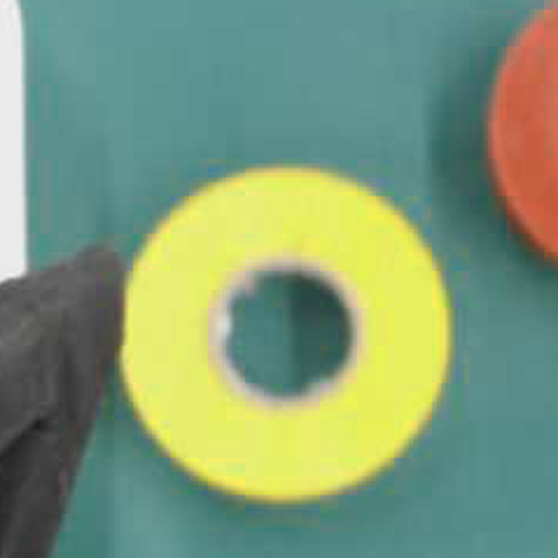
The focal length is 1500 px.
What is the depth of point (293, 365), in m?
0.370
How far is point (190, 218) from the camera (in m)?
0.356
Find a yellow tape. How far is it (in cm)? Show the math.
Position in the image: (271, 449)
Endpoints: (286, 169), (286, 500)
Span in the image = 500 - 169 = 331 px
Physical span ≈ 7.8 cm
Distance = focal length * physical span / span in the image = 1500 * 7.8 / 331 = 35.3 cm
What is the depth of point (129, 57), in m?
0.378
